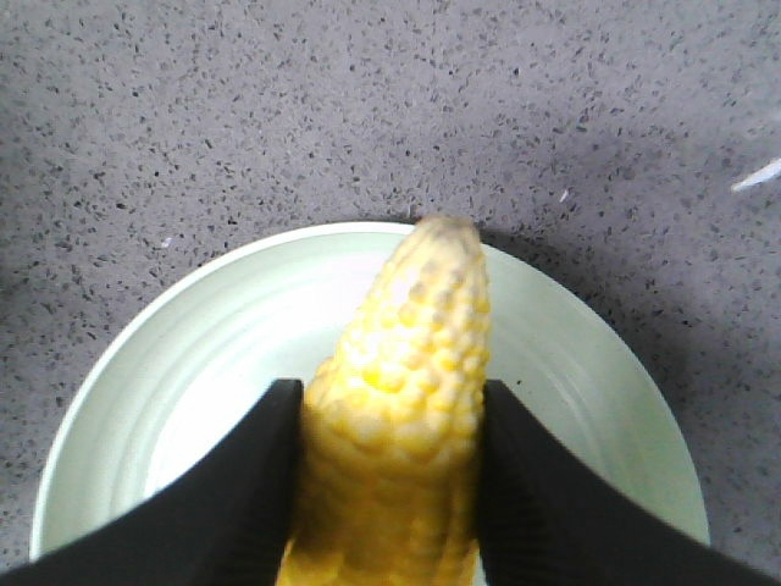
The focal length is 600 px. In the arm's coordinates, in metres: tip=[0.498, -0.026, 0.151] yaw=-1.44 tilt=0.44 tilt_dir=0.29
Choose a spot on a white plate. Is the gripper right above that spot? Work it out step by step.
White plate: pixel (256, 316)
Going straight down, the gripper lands at: (387, 422)
Gap right in the image ~ -0.050 m
Gap up in the image ~ 0.020 m
Image right, in the arm's axes = (cos(yaw), sin(yaw)) = (cos(-1.44), sin(-1.44)) = (0.130, -0.991)
Image up, in the arm's axes = (-sin(yaw), cos(yaw)) = (0.991, 0.130)
Move = gap right * image right + gap up * image up = -0.050 * (0.130, -0.991) + 0.020 * (0.991, 0.130) = (0.013, 0.052) m
Goal = tip + move = (0.498, -0.026) + (0.013, 0.052) = (0.511, 0.026) m
Length of the move = sqrt(0.013**2 + 0.052**2) = 0.054 m
Lined up (within 0.02 m)? 0.054 >= 0.02, so no
